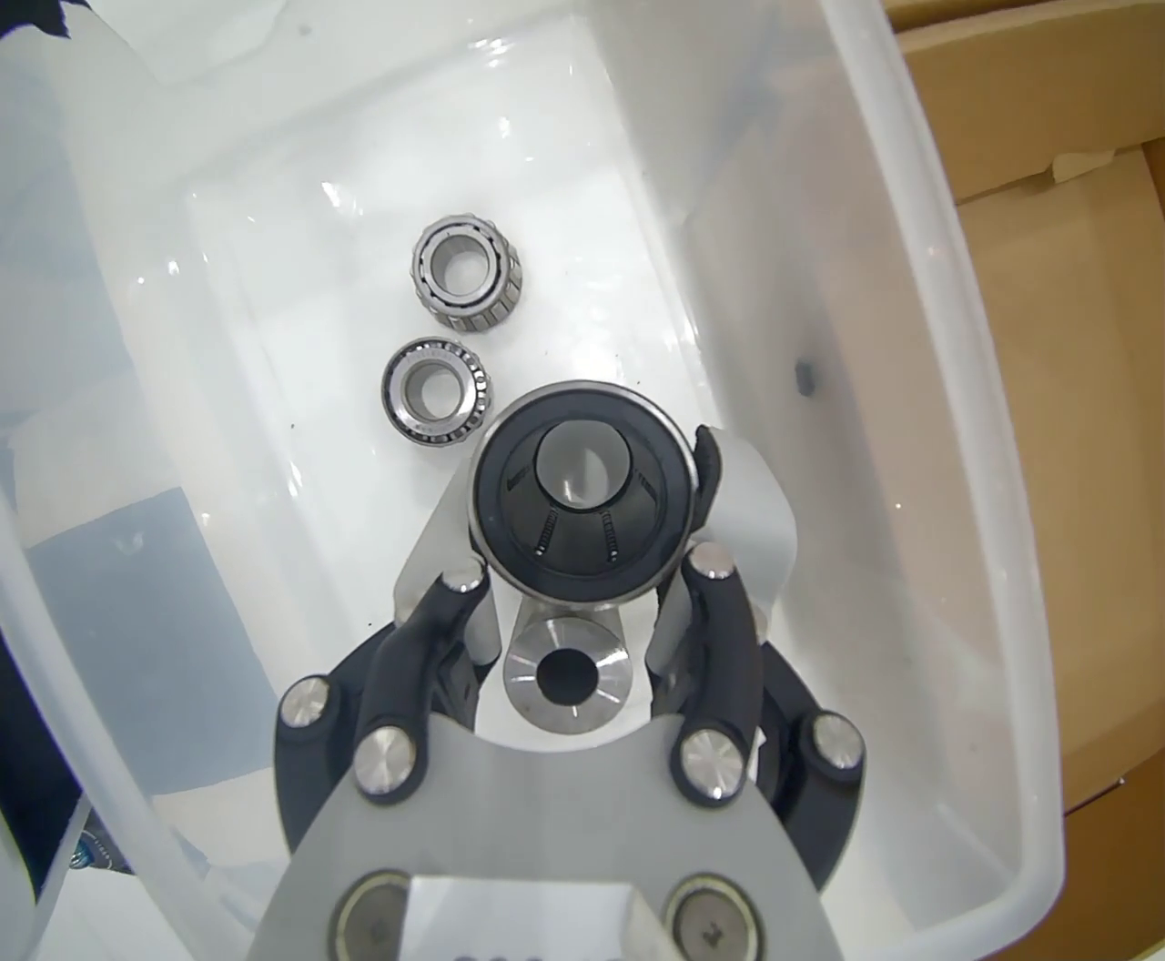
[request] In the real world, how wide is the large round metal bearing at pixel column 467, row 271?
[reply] Approx. 35mm.
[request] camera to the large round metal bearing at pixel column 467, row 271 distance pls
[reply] Approx. 152mm.
